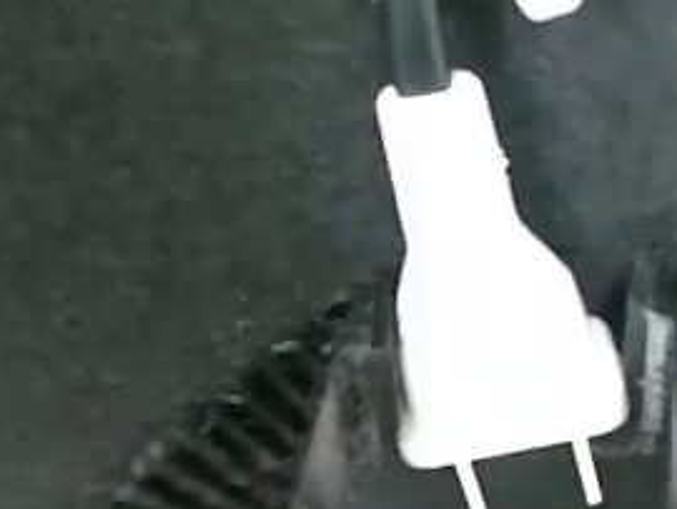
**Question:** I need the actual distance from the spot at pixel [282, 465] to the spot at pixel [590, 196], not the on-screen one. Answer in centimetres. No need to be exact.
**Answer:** That's roughly 4 centimetres.

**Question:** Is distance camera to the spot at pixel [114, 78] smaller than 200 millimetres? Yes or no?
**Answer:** yes

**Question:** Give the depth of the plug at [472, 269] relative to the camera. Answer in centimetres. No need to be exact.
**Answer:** I'd say 10 centimetres.

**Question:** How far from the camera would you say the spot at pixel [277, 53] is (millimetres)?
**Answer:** The depth is 106 millimetres.

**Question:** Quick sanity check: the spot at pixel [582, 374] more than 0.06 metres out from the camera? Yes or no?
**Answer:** yes

